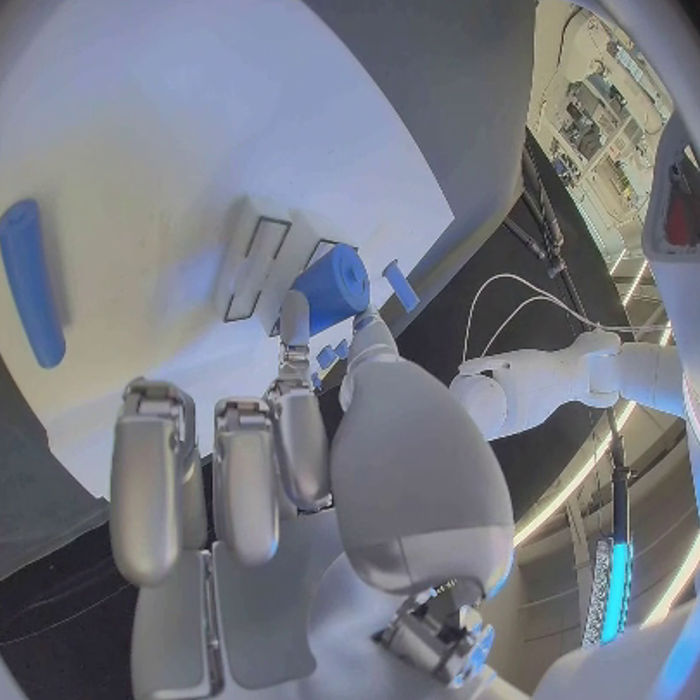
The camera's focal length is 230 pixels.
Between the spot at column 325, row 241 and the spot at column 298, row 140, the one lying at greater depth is the spot at column 325, row 241.
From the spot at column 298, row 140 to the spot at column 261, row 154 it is 1.7 centimeters.
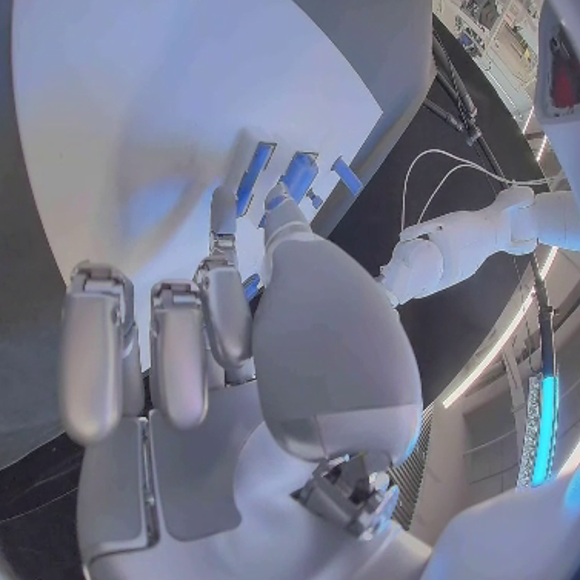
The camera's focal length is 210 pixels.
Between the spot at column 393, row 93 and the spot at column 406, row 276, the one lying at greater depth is the spot at column 406, row 276.
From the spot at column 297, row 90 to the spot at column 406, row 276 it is 32.9 centimeters.
